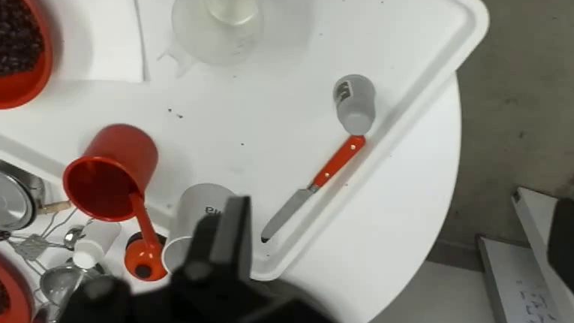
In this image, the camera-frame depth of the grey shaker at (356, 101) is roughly 56 centimeters.
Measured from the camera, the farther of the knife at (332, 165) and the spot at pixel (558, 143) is the spot at pixel (558, 143).
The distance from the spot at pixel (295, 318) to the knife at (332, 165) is 56 centimeters.
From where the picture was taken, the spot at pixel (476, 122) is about 168 centimeters away.
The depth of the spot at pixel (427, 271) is 156 centimeters.
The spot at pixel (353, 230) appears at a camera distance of 71 centimeters.
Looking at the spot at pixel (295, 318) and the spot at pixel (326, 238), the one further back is the spot at pixel (326, 238).
